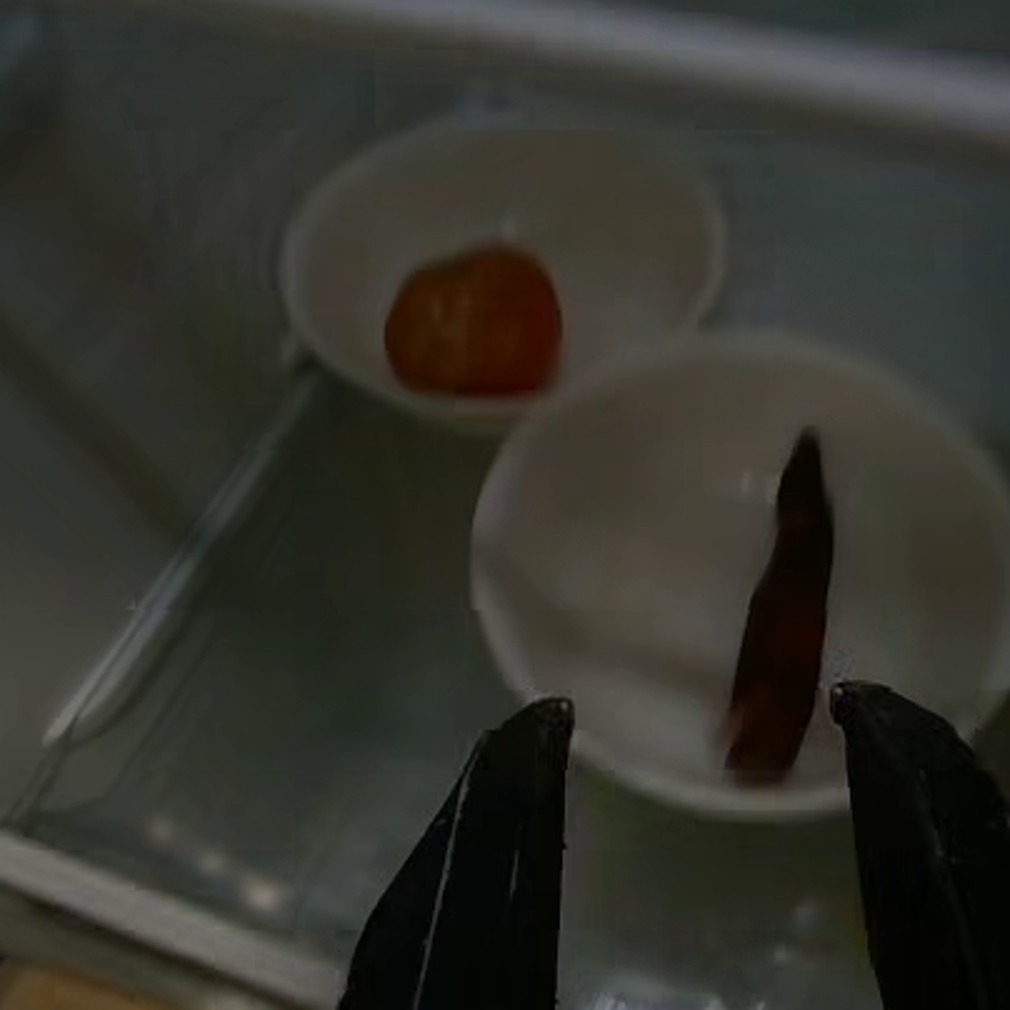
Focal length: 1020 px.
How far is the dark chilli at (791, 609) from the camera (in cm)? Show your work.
Physical span ≈ 2.2 cm
Edges: (751, 601), (827, 617)
Span in the image = sqrt((827 - 751)^2 + (617 - 601)^2) = 78 px
Distance from the camera = focal length * physical span / span in the image = 1020 * 2.2 / 78 = 28.8 cm
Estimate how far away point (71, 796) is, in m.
0.29
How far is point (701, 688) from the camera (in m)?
0.28
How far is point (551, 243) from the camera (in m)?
0.37
